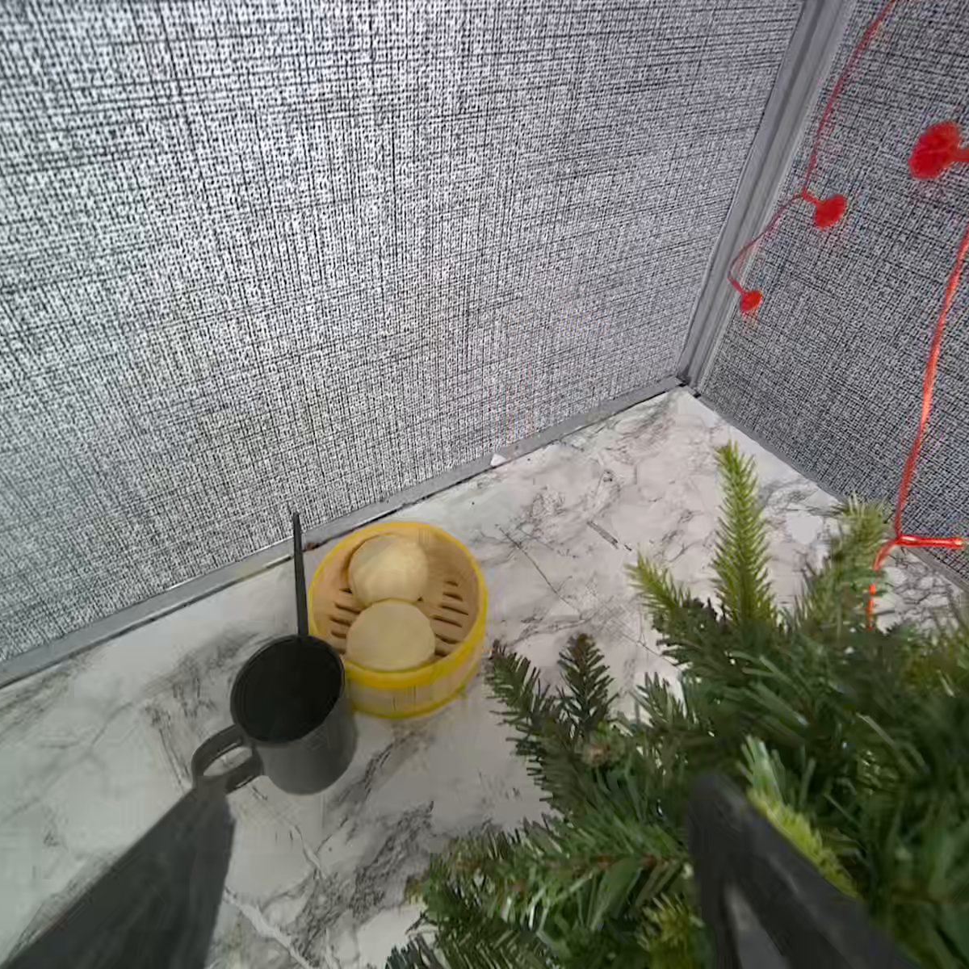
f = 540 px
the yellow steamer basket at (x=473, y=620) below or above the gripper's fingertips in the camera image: Above.
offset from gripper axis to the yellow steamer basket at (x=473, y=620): Right 2.5cm and down 23.1cm.
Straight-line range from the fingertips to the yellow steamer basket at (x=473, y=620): 40.3cm.
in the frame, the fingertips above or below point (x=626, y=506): Below.
